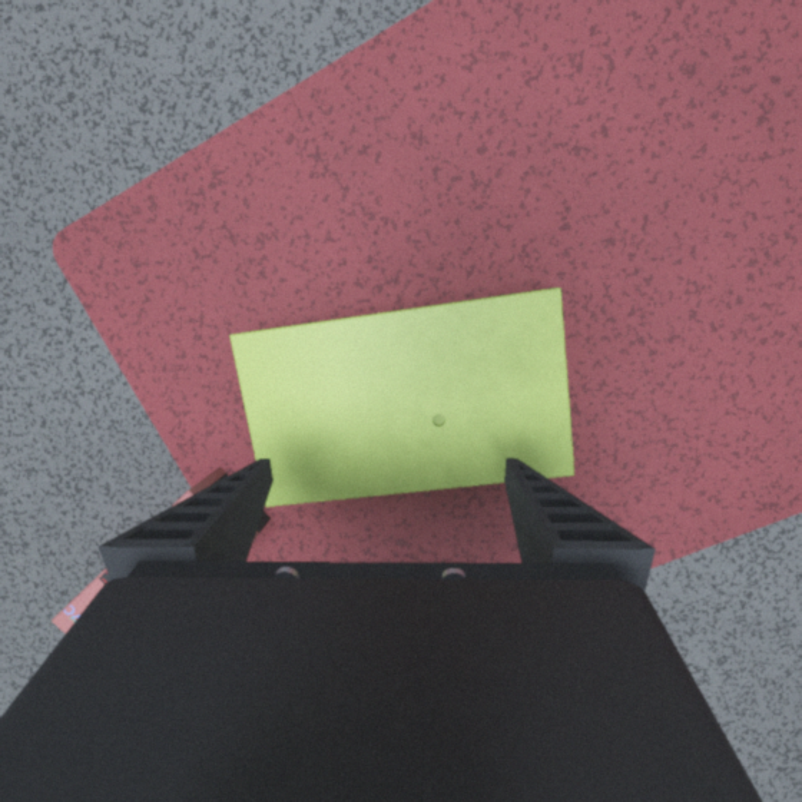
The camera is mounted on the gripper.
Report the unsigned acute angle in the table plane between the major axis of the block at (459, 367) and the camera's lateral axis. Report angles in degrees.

About 8°.

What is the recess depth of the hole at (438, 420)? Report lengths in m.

About 0.003 m.

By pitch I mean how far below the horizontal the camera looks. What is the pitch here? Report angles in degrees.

About 77°.

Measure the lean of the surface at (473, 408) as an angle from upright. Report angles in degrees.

About 90°.

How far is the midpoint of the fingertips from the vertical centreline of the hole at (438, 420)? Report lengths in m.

About 0.018 m.

